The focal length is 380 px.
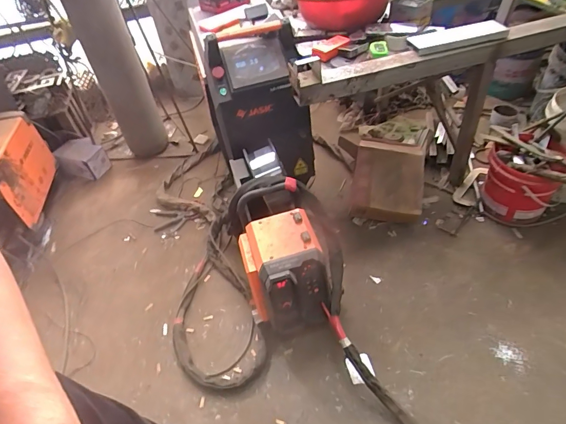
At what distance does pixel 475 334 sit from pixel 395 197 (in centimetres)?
59.0

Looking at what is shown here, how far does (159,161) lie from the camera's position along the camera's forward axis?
2.259 metres

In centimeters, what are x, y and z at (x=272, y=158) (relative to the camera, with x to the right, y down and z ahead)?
(-3.9, -20.7, 144.4)

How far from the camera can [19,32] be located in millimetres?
2139

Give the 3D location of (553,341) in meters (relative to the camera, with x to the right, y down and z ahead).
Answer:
(0.892, 0.426, 1.248)

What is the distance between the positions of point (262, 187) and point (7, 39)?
6.500 feet

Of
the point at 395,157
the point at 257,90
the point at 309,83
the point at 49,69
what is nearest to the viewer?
the point at 309,83

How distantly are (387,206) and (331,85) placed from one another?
2.347 feet

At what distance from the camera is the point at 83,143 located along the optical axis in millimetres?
2248

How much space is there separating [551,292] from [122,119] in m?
2.262

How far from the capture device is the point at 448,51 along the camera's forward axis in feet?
3.618

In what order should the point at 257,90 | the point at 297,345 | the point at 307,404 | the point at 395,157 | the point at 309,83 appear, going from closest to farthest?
the point at 309,83, the point at 307,404, the point at 297,345, the point at 257,90, the point at 395,157

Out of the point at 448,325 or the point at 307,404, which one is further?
the point at 448,325

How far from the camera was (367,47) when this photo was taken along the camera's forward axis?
133.4 cm

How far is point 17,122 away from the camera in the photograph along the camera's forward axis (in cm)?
191.6

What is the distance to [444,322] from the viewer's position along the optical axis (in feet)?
4.420

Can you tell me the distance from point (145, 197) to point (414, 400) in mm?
1535

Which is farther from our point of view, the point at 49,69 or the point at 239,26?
the point at 49,69

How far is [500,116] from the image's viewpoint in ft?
7.441

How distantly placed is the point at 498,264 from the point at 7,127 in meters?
2.329

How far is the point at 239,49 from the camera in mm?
1429

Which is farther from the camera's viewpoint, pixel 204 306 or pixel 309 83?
pixel 204 306

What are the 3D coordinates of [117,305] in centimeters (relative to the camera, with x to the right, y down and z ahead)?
(-66.4, 37.6, 153.8)
